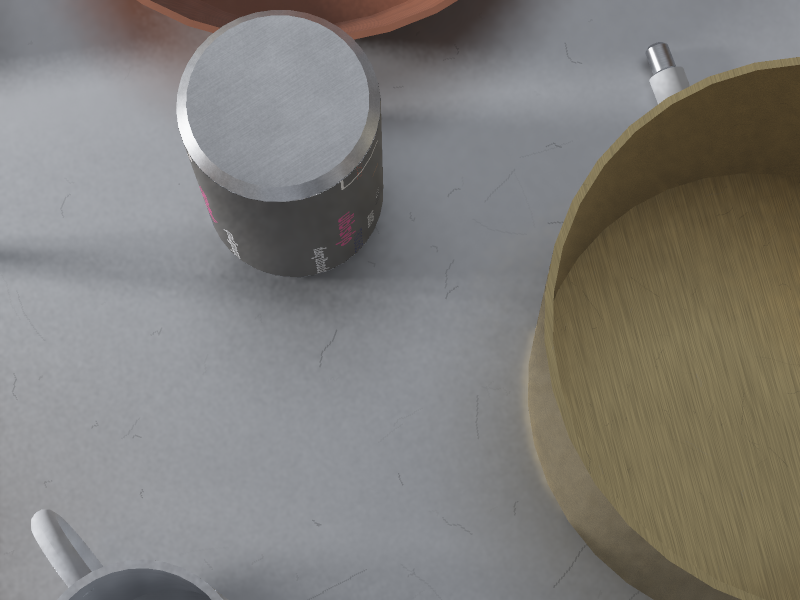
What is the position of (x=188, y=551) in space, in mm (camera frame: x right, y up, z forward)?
(-85, -101, 664)

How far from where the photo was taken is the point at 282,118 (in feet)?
1.949

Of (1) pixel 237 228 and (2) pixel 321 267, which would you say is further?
(2) pixel 321 267

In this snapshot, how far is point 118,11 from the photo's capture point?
0.724 meters

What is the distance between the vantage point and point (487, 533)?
2.186ft

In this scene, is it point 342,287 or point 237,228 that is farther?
point 342,287

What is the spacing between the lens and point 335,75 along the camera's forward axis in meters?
0.598

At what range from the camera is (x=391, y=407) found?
26.75 inches

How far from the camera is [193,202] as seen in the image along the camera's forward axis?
70.2cm

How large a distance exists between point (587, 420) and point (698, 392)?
0.047 meters

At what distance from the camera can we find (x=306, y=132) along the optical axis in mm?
593

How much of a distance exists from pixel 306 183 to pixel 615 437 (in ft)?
0.578

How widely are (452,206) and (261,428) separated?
124mm

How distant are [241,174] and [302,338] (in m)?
0.116

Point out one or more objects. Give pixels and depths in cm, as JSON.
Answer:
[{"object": "mug", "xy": [111, 577], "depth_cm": 58.2}]

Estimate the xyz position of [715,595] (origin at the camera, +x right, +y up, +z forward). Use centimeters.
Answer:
(10.7, -10.0, 56.3)

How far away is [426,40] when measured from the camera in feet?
2.363

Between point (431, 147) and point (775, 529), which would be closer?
point (775, 529)
